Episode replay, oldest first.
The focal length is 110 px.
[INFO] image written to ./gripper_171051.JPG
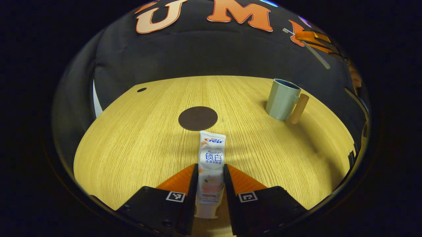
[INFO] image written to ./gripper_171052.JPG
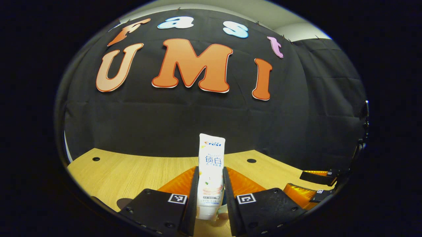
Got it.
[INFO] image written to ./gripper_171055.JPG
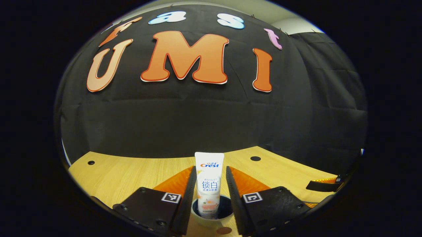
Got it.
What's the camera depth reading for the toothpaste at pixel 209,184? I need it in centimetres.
approximately 11.6 centimeters
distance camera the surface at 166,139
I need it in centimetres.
approximately 42.8 centimeters
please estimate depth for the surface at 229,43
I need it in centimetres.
approximately 40.7 centimeters
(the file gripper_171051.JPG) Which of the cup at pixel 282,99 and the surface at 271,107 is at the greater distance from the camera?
the surface at 271,107
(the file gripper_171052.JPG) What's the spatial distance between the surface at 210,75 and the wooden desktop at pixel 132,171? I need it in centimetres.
approximately 62.3 centimeters
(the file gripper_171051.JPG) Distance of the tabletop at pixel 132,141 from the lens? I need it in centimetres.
approximately 19.1 centimeters
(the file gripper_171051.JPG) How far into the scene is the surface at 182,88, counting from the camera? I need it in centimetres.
approximately 40.7 centimeters
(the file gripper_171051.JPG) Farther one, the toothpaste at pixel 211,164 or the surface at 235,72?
the surface at 235,72
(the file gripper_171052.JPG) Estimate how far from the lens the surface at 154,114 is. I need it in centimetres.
approximately 43.4 centimeters
